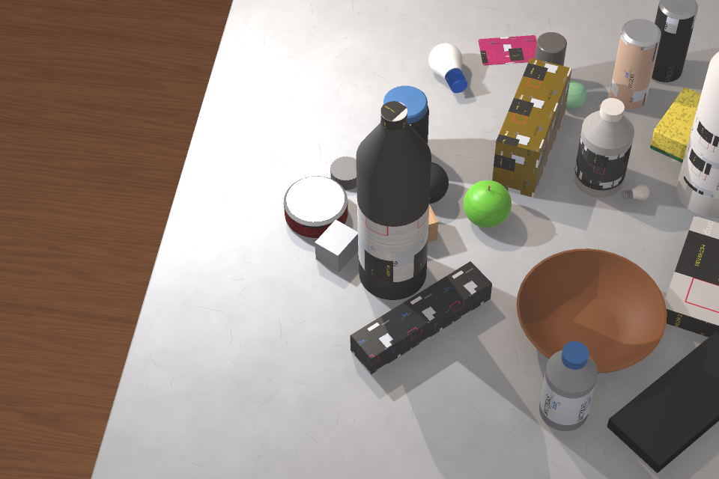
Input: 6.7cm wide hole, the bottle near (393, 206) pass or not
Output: No
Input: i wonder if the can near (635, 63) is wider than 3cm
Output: Yes
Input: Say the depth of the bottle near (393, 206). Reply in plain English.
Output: 160cm, roughly.
